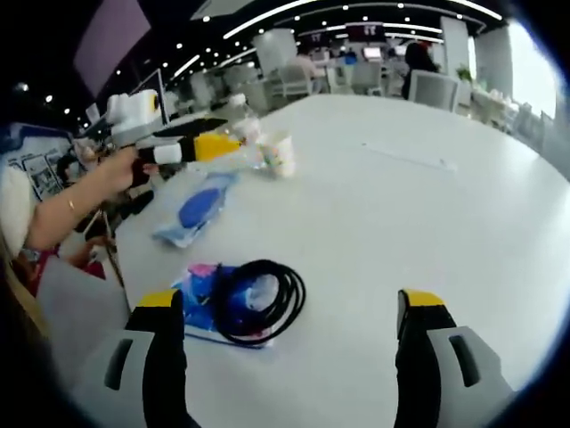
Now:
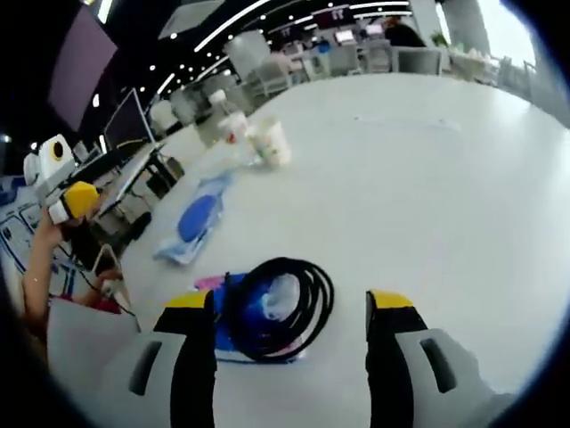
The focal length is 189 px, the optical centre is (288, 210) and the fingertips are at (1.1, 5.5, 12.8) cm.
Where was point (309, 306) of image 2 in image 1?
[283, 303]
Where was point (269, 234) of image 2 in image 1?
[261, 237]
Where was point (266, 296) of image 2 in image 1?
[250, 290]
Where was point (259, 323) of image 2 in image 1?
[240, 311]
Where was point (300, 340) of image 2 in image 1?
[271, 329]
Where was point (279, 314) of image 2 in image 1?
[258, 306]
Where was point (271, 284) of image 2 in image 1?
[255, 281]
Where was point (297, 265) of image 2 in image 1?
[278, 268]
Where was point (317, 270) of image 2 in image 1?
[294, 275]
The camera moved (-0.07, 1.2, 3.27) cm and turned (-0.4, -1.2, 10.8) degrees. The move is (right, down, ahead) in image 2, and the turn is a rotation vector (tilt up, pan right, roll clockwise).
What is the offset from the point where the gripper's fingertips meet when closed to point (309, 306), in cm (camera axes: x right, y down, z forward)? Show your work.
Same point in image 1: (283, 303)
Lens distortion: small
Corrected for the turn = (283, 303) rotated by (0.4, 1.2, -10.8) degrees = (304, 300)
Disparity in y = 300 - 306 = -6 px, too small to triangulate
Depth ≈ 12.9 cm
Right of the camera ≈ 1.6 cm
Down from the camera ≈ 7.2 cm
Offset = (right, down, depth) - fingertips = (1.6, 7.2, 12.9) - (1.1, 5.5, 12.8) = (0.5, 1.7, 0.1) cm
Between the fingers? maybe
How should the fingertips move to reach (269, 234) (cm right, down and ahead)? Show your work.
Same point in image 1: (261, 237)
Lens distortion: small
Corrected for the turn = (261, 237) rotated by (0.4, 1.2, -10.8) degrees = (270, 240)
Disparity in y = 240 - 234 = 6 px, too small to triangulate
Depth ≈ 24.1 cm
Right of the camera = (x - centre x) * depth / focal length = (269 - 288) * 24.1 / 189 = -2.4 cm
Down from the camera = (y - centre y) * depth / focal length = (234 - 210) * 24.1 / 189 = 3.1 cm
Offset = (right, down, depth) - fingertips = (-2.4, 3.1, 24.1) - (1.1, 5.5, 12.8) = (-3.5, -2.4, 11.3) cm
Between the fingers? no
